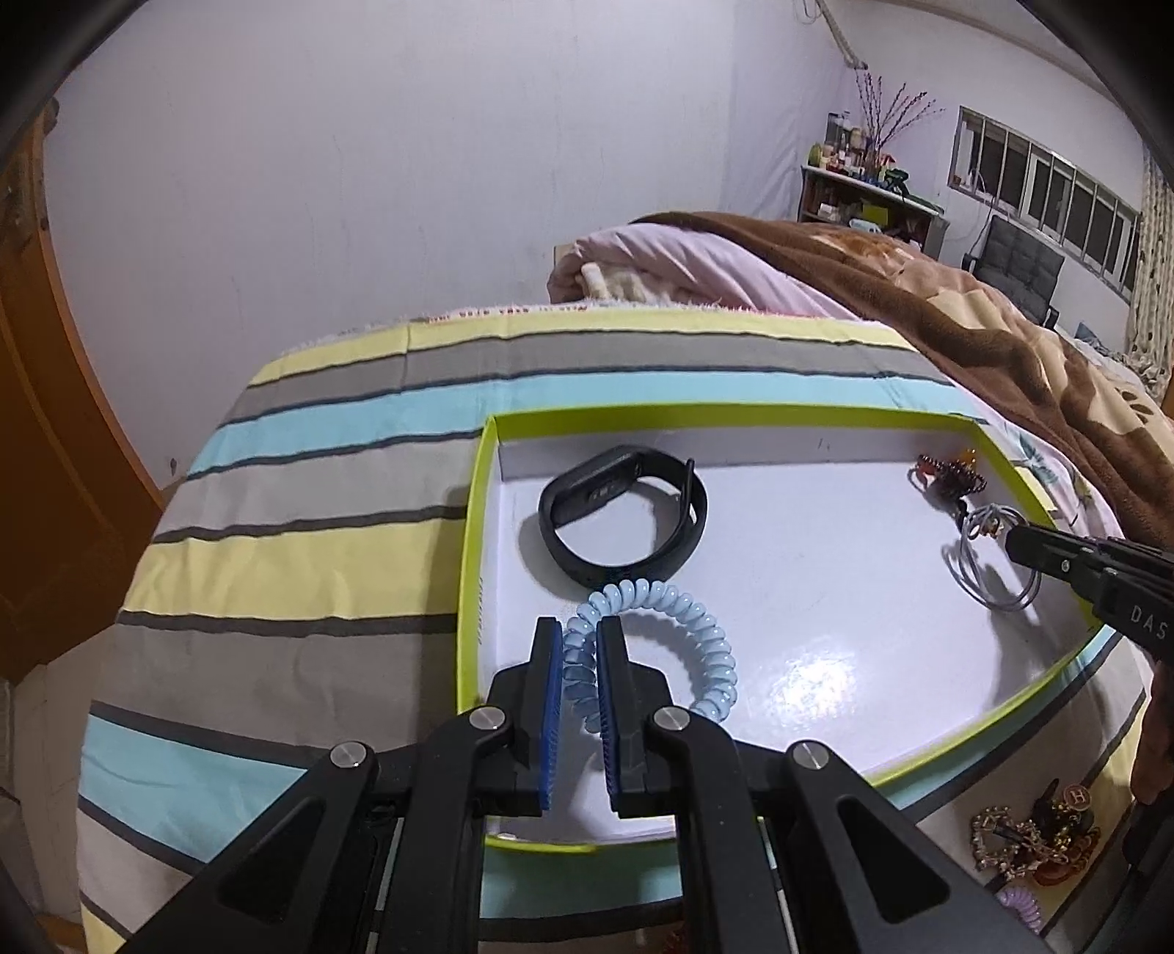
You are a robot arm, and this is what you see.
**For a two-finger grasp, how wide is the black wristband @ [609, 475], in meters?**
0.062

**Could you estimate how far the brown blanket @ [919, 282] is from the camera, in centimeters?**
55.2

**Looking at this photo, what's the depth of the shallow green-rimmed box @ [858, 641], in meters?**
0.139

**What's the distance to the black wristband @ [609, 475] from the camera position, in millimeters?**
175

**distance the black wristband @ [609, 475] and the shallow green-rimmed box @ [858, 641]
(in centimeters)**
11.6

